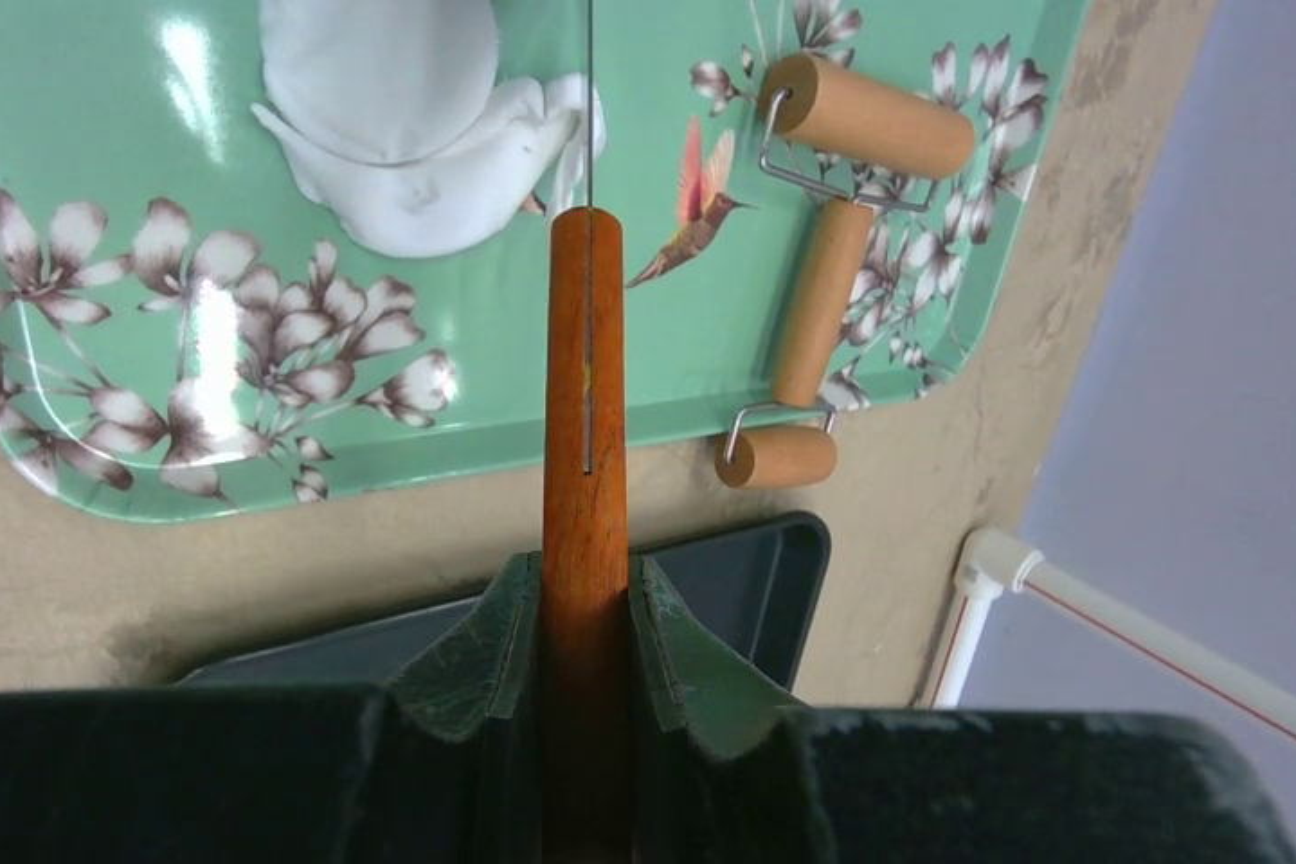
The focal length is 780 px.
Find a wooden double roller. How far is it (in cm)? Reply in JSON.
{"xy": [821, 270], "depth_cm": 33.9}
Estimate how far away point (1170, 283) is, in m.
0.527
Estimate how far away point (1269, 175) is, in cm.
47.6
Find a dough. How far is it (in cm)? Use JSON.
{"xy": [400, 108], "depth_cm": 23.3}
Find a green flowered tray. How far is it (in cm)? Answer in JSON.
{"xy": [38, 108], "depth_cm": 19.3}
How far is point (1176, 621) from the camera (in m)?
0.550
